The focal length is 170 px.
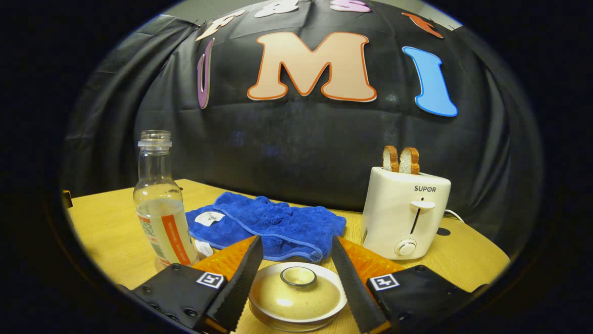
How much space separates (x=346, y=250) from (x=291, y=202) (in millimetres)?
416

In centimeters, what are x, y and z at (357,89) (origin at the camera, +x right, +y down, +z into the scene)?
(16.5, -24.5, 37.3)

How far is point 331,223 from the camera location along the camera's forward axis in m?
0.297

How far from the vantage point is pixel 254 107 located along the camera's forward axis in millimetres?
460

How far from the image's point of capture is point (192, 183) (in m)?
0.636

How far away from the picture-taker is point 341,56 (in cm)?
35.7

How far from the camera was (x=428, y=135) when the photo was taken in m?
0.334

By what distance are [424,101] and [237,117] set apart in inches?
23.07

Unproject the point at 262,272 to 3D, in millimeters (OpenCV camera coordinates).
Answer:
(-36, 120, 128)

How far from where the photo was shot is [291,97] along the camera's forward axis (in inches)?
16.65

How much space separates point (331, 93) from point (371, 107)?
0.387 ft

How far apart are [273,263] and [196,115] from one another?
65.1cm

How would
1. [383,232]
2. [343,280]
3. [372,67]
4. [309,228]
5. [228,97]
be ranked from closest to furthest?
[343,280] < [383,232] < [309,228] < [372,67] < [228,97]

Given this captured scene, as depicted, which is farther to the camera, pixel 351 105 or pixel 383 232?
pixel 351 105

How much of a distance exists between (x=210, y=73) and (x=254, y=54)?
202 millimetres

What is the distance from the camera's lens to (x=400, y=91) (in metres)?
0.338

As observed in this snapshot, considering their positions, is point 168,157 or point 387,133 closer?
point 168,157

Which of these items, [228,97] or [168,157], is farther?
[228,97]

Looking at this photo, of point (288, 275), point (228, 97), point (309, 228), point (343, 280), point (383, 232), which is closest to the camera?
point (343, 280)

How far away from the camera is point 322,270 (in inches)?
5.28

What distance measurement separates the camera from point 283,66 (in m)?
0.400

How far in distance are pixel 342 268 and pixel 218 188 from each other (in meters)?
0.603

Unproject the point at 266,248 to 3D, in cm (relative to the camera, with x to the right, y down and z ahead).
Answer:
(-5.1, 15.1, 23.0)
